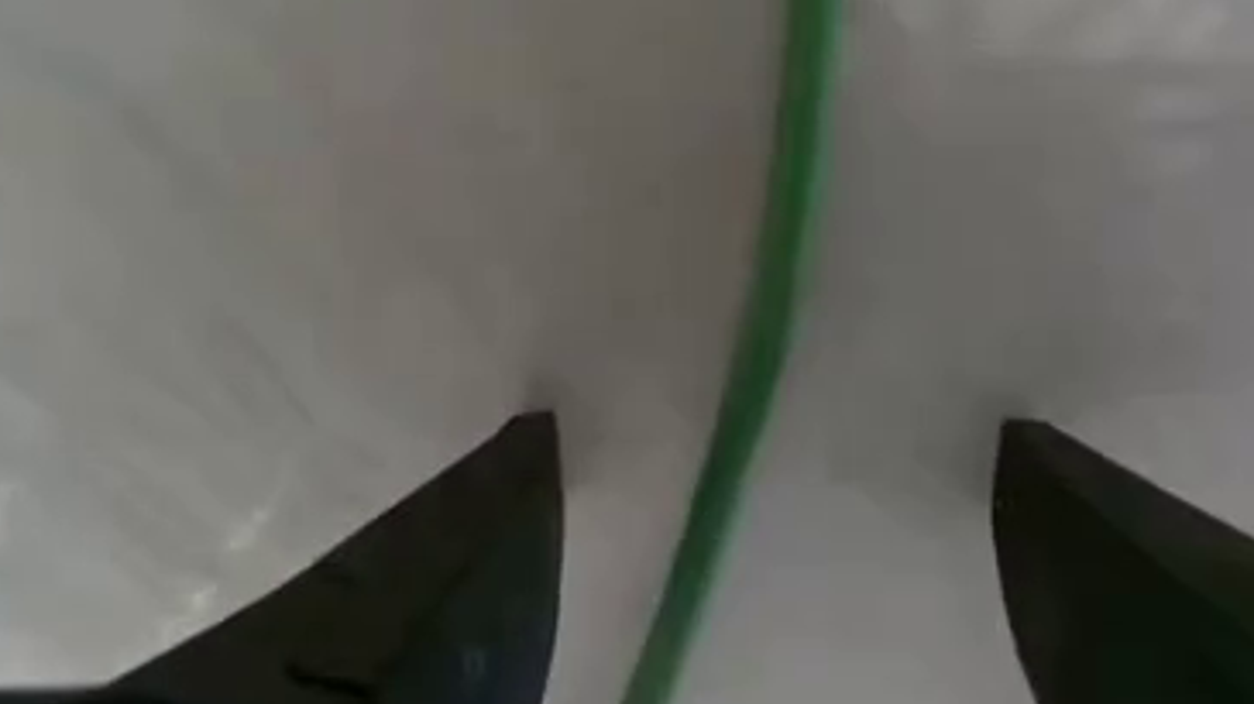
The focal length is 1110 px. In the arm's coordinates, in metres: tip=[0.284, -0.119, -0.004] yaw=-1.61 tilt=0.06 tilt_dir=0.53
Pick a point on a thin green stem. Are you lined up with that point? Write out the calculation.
Thin green stem: pixel (750, 352)
Spot straight below the gripper: (783, 465)
Offset right in the image ≈ -0.003 m
Offset up in the image ≈ 0.012 m
Image right, in the arm's axes = (cos(yaw), sin(yaw)) = (cos(-1.61), sin(-1.61)) = (-0.039, -0.999)
Image up, in the arm's axes = (-sin(yaw), cos(yaw)) = (0.999, -0.039)
Move = offset right * image right + offset up * image up = -0.003 * (-0.039, -0.999) + 0.012 * (0.999, -0.039) = (0.012, 0.003) m
Goal = tip + move = (0.284, -0.119) + (0.012, 0.003) = (0.296, -0.116) m
Distance to move = sqrt(0.012^2 + 0.003^2) = 0.012 m
Lined up (within 0.02 m)? 0.012 < 0.02, so yes
